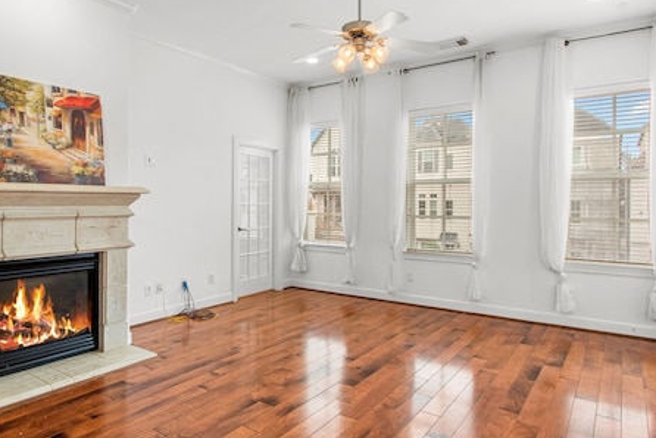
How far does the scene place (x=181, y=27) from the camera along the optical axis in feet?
15.2

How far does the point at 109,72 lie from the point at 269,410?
3156 mm

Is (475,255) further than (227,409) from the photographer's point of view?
Yes

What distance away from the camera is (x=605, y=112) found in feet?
15.5

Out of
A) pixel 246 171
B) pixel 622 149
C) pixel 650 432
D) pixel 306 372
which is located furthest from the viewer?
pixel 246 171

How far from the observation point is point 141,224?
485 centimetres

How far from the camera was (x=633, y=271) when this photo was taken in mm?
4583

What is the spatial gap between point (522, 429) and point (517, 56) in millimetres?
4035

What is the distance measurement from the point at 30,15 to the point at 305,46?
2.78m

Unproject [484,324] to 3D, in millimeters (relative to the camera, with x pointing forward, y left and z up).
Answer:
(5085, -1735, -1157)

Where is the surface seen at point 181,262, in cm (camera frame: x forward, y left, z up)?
(534, 173, -50)

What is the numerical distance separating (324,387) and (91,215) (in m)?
2.35

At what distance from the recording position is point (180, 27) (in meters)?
4.63

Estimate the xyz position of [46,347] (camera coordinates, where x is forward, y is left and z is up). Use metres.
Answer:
(3.60, 2.24, -1.02)

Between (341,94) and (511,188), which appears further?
(341,94)

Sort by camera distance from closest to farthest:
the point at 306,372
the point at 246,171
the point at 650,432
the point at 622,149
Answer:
1. the point at 650,432
2. the point at 306,372
3. the point at 622,149
4. the point at 246,171

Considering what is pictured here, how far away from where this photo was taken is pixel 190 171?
5.41 m

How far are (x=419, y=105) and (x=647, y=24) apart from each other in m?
2.46

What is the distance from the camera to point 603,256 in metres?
4.78

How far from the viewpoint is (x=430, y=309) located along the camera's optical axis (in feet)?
18.9

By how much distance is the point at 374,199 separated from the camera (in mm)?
6272

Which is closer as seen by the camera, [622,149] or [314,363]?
[314,363]

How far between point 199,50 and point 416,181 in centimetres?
320
